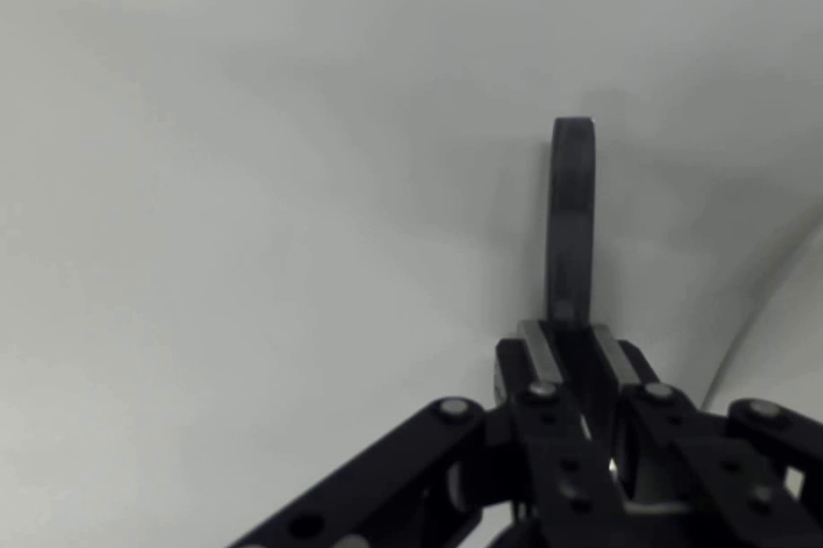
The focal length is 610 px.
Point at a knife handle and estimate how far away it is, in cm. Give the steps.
Position in the image: (572, 218)
Edges: (566, 322), (573, 117)
Span in pixels = sqrt((573 - 566)^2 + (322 - 117)^2) = 205 px
True span: about 5.3 cm
Distance = focal length * true span / span in pixels = 610 * 5.3 / 205 = 15.8 cm
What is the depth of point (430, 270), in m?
0.170
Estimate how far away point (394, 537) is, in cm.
9.8
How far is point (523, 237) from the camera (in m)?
0.167
